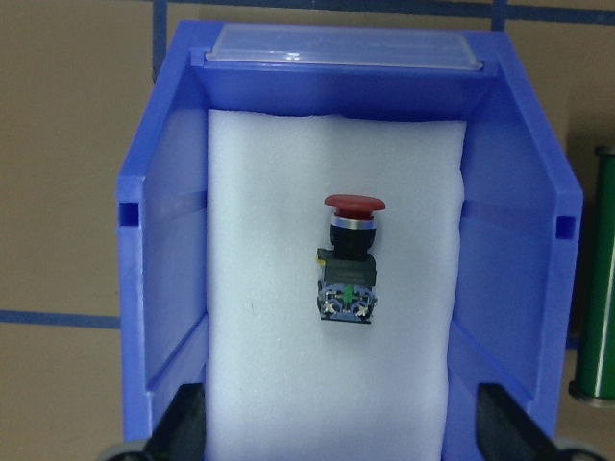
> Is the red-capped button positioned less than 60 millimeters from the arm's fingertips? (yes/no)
no
